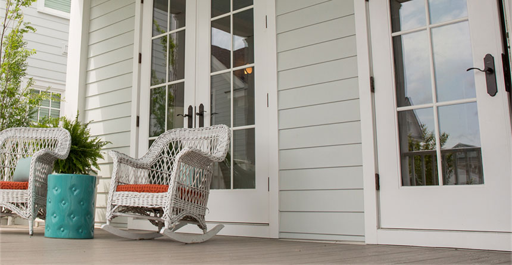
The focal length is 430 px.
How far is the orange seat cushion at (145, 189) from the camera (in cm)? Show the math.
Edges: (116, 188), (168, 188)
Real span ≈ 32.5 cm
Apparent span = 168 - 116 = 52 px
Distance = focal length · real span / apparent span = 430 · 32.5 / 52 = 268.8 cm
